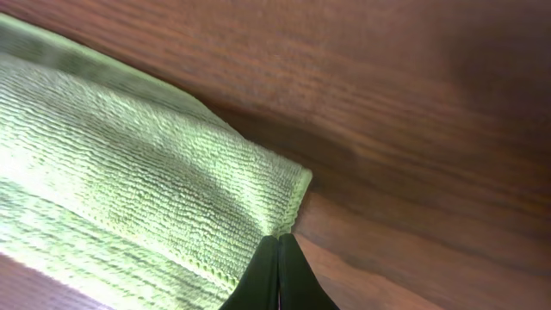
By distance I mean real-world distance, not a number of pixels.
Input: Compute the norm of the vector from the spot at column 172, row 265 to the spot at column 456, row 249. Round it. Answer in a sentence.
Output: The distance from the spot at column 172, row 265 to the spot at column 456, row 249 is 15 cm.
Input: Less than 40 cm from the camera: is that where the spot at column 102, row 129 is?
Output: Yes
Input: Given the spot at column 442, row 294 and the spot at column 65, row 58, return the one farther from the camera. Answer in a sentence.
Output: Of the spot at column 442, row 294 and the spot at column 65, row 58, the one with the larger depth is the spot at column 65, row 58.
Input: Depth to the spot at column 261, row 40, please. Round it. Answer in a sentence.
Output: From the viewpoint of this photo, the spot at column 261, row 40 is 16 cm away.
